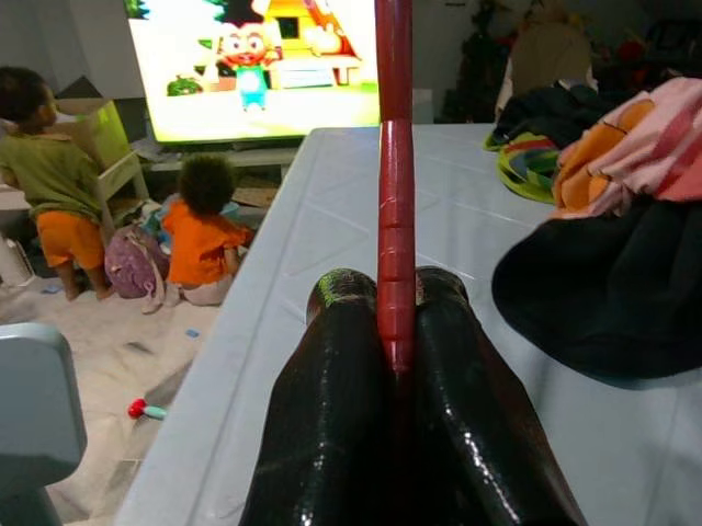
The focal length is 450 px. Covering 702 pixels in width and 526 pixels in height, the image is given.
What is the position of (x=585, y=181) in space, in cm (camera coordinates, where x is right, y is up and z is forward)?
(18.7, 6.4, 35.8)

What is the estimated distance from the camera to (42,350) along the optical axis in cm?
42.3

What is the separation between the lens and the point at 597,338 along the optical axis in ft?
0.720

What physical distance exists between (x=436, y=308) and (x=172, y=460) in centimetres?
15.9

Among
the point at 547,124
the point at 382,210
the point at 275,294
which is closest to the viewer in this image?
the point at 382,210

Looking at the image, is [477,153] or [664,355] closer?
[664,355]

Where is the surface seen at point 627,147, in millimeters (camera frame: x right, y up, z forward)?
(194, 80, 313)

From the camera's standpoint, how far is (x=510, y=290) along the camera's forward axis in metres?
0.275

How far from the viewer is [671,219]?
0.850 feet

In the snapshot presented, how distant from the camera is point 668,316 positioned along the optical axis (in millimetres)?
210

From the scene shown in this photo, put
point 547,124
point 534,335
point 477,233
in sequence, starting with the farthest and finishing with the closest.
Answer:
point 547,124 > point 477,233 > point 534,335

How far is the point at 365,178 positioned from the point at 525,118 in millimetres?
236

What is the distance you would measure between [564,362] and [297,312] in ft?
0.493

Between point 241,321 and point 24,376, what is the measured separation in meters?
0.304

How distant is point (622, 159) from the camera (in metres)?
0.318

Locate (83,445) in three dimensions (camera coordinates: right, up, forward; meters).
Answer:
(-0.295, -0.202, 0.484)

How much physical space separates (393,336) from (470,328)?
0.040ft

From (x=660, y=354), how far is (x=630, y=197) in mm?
145

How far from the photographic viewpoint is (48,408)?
44.1 centimetres

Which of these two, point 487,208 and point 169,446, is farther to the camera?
point 487,208

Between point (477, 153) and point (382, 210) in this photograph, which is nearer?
point (382, 210)

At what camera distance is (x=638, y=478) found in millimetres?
169

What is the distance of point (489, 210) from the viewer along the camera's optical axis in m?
0.403
